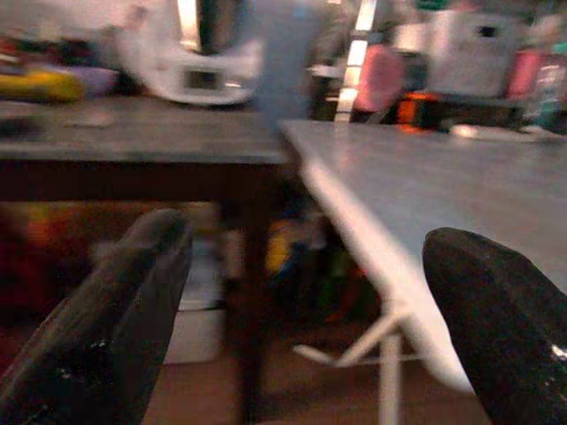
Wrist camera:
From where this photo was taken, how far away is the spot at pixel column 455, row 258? approx. 8.6 cm
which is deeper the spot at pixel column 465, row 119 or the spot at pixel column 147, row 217 the spot at pixel column 465, row 119
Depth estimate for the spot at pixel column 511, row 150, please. approx. 75.9 cm
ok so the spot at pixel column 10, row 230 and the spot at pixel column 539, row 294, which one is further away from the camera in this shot the spot at pixel column 10, row 230
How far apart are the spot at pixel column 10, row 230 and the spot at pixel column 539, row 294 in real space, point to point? approx. 106.2 cm
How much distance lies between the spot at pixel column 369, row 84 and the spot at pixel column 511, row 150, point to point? approx. 34.0 cm
